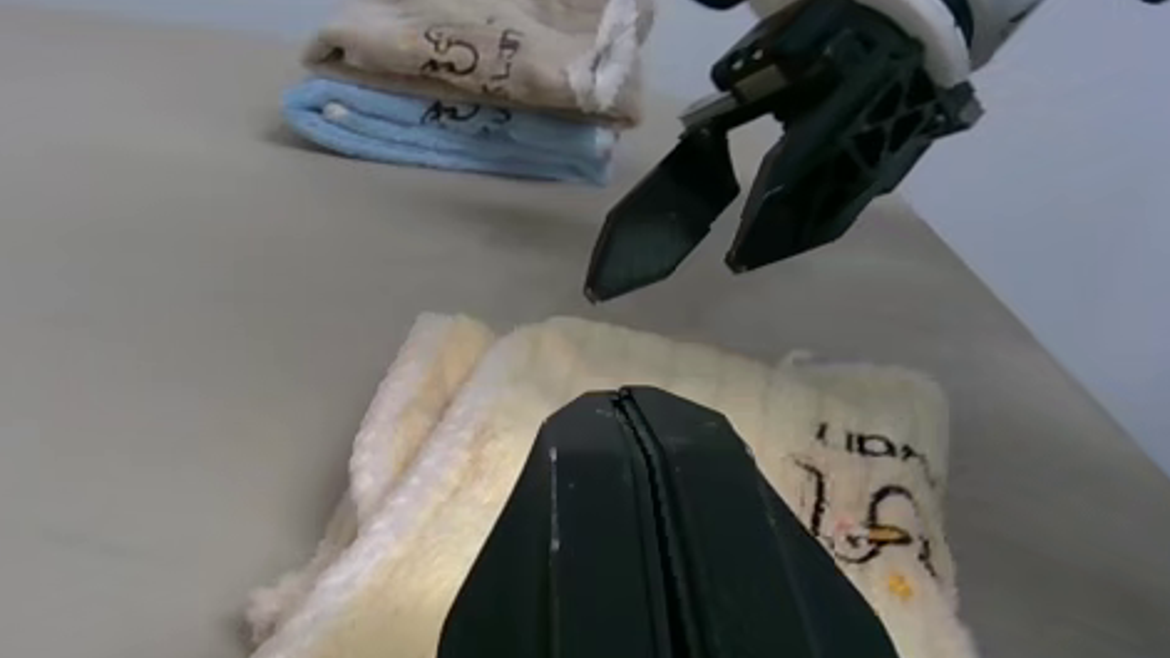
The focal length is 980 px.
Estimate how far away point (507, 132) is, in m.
0.451
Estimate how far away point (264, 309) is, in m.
0.311
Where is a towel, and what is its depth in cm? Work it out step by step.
Location: (453, 26)
Edge pixels: (346, 3), (638, 45)
Apparent span = sqrt((638 - 346)^2 + (45 - 3)^2) = 295 px
Real span: about 13.6 cm
Distance = focal length * real span / apparent span = 980 * 13.6 / 295 = 45.2 cm
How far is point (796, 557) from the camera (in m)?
0.069
